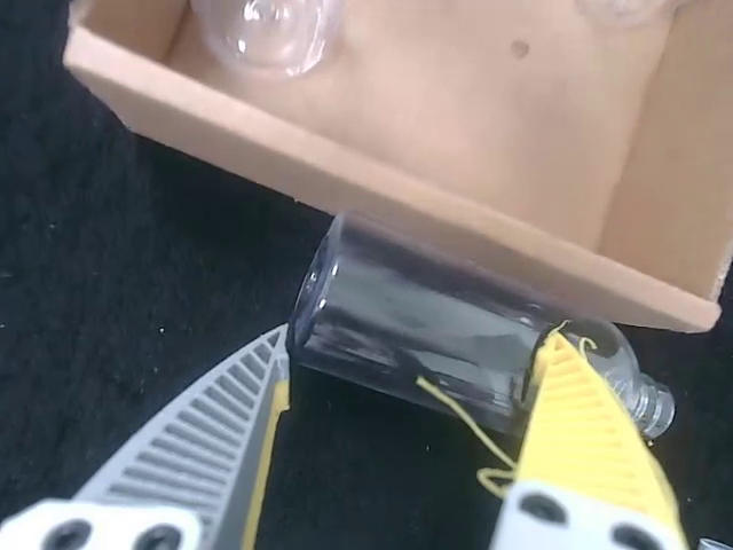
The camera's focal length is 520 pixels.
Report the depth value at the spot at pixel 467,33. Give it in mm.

About 169 millimeters.

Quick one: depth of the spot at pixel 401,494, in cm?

Close to 16.3 centimeters.

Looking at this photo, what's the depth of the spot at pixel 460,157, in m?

It's about 0.168 meters away.

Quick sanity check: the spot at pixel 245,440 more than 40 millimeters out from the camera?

yep

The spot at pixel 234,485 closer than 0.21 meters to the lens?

yep

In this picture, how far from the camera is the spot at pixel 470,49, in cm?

I'd estimate 16.9 centimeters.

